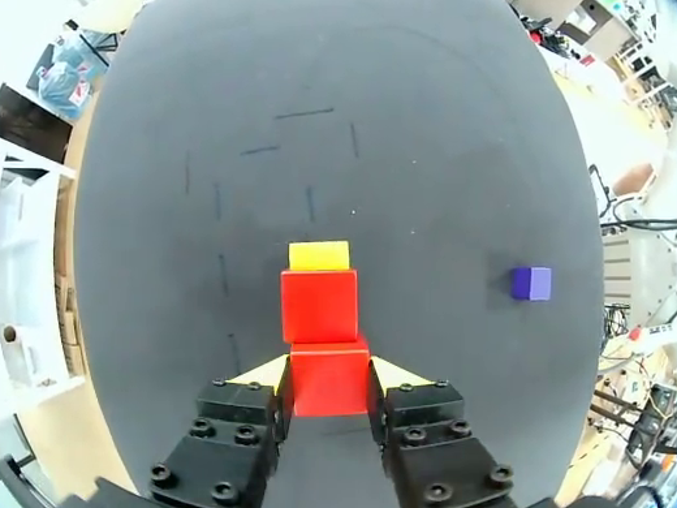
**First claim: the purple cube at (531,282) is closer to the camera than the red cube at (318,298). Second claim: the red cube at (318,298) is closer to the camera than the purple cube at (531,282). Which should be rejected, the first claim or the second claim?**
the first claim

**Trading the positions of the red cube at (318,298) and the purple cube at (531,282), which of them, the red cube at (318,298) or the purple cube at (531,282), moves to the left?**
the purple cube

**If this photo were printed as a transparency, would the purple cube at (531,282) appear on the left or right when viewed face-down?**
left

